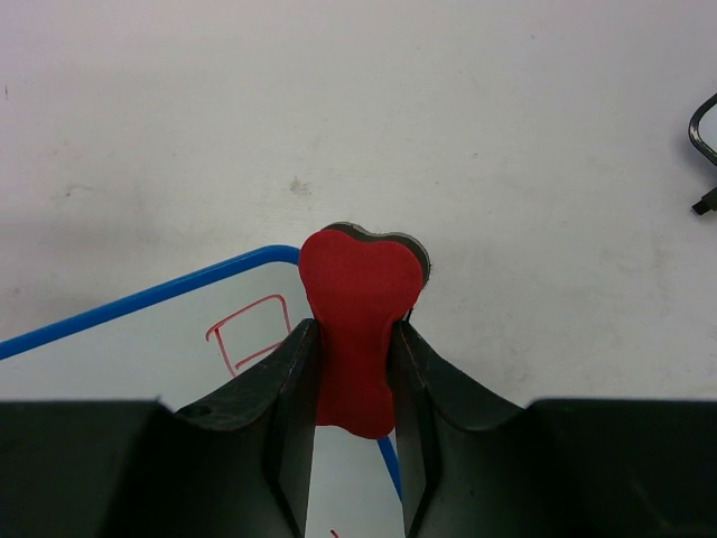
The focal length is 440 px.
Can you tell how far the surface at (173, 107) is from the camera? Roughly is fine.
The depth is 38 cm.
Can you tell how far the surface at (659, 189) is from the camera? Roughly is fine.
The depth is 33 cm.
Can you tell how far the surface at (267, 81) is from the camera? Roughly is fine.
The depth is 38 cm.
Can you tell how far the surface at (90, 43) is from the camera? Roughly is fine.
The depth is 41 cm.
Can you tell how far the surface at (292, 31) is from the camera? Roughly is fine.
The depth is 40 cm.
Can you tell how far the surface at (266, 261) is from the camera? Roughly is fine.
The depth is 17 cm.
